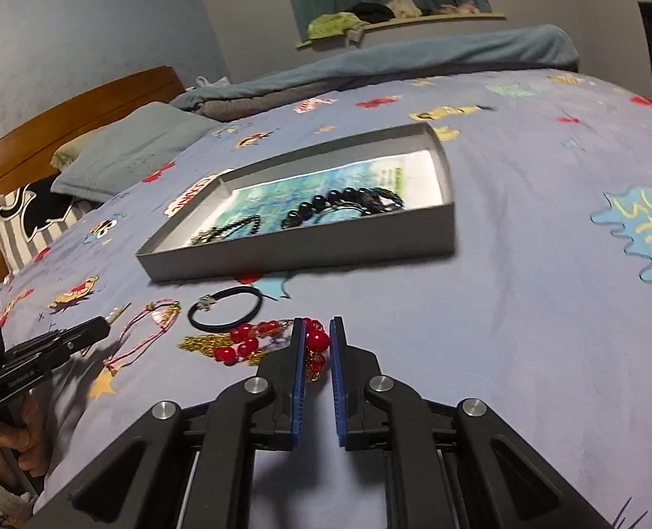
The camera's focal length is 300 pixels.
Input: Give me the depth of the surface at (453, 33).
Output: 148.8 cm
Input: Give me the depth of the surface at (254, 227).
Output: 29.1 cm
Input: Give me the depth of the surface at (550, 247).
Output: 13.9 cm
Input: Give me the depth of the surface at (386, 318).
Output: 14.9 cm
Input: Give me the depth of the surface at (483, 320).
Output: 12.6 cm
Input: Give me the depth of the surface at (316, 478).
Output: 9.4 cm
